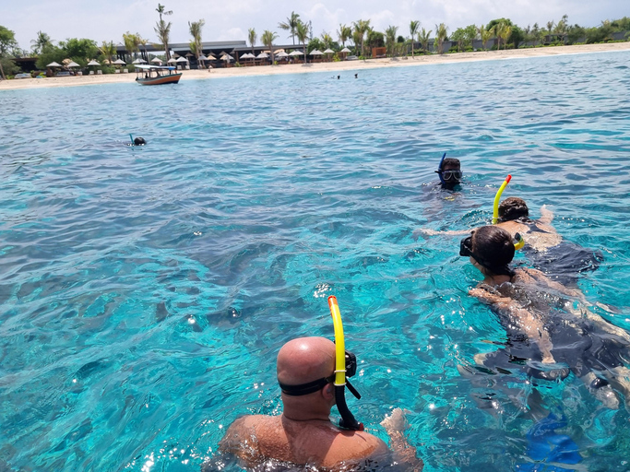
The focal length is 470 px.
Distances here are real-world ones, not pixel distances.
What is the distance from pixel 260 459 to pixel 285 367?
1.92ft

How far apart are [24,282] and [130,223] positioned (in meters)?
2.01

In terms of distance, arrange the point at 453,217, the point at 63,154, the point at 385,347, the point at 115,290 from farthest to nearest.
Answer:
the point at 63,154 > the point at 453,217 > the point at 115,290 > the point at 385,347

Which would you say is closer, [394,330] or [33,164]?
[394,330]

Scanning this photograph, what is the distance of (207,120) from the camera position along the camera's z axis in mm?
18439

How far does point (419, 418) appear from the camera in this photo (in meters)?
3.20

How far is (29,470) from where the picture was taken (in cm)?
304

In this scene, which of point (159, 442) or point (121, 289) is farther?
point (121, 289)

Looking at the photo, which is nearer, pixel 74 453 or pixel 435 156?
pixel 74 453

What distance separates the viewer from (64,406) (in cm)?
359

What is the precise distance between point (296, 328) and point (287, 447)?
1.97m

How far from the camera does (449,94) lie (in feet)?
70.8

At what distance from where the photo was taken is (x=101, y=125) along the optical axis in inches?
709

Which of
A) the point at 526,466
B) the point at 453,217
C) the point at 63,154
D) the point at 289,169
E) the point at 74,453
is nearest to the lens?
the point at 526,466

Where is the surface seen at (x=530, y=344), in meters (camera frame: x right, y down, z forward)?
(1.66, 0.83, 3.59)

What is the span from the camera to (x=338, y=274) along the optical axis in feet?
17.2

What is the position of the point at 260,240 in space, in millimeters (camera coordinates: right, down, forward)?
(-726, 55, 6363)

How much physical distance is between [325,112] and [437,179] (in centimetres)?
1128

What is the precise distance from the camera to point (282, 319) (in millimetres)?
4491

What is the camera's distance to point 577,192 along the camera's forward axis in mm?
7250

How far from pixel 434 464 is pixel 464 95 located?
20.3 m

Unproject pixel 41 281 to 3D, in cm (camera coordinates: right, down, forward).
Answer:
(-313, 52, 553)

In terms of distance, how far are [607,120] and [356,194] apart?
8.54 metres
